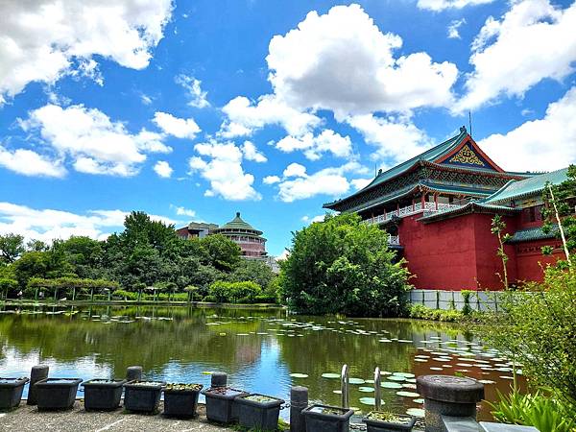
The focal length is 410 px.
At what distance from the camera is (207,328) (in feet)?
52.3

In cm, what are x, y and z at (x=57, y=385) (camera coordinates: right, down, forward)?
(-277, 204, 488)

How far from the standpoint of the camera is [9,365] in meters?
8.18

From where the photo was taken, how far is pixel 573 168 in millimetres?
12781

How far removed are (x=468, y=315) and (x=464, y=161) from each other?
1181 centimetres

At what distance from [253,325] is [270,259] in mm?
44103

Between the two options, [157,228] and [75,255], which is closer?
[75,255]

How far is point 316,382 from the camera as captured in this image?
7.16 meters

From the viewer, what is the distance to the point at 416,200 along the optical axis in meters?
24.3

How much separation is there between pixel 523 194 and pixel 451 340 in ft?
31.1

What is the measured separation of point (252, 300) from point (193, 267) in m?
7.10

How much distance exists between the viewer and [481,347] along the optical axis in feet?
38.3

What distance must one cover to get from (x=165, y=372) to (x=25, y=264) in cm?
3143

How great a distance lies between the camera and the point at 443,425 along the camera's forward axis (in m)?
3.82

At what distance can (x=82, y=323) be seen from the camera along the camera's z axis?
16.9 meters

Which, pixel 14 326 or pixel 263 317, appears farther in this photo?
pixel 263 317

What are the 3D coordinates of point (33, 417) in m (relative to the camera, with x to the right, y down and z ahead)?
(-2.90, 2.29, 4.62)

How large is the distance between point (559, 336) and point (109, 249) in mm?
43703

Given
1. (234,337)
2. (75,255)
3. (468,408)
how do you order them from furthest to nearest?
1. (75,255)
2. (234,337)
3. (468,408)

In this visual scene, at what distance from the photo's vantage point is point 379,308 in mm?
22078

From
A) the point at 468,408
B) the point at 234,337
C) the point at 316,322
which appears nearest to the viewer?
the point at 468,408

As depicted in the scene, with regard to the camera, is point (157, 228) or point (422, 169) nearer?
point (422, 169)

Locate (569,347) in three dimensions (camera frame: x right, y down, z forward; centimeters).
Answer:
(226, 105, 326)
